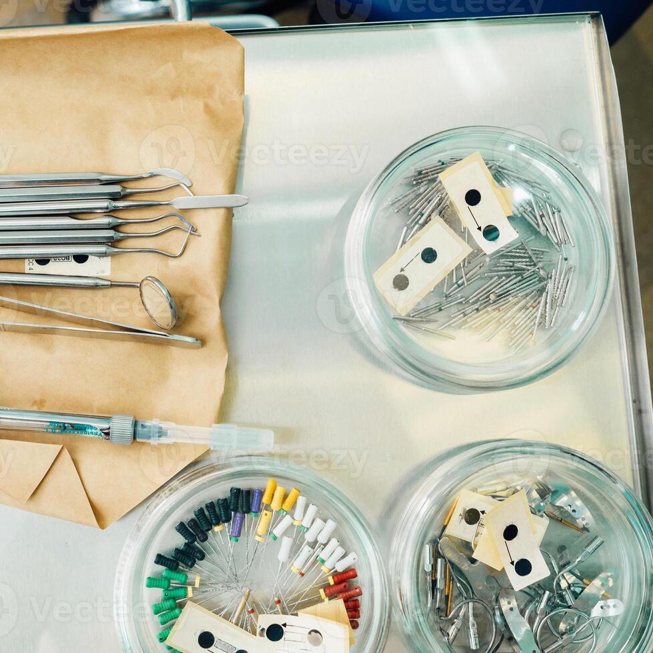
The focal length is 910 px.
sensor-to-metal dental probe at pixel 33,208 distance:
36.4 cm.
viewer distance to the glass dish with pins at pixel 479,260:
36.8 cm.
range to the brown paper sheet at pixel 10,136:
37.3 cm.
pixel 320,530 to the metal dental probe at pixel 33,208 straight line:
17.1 cm.
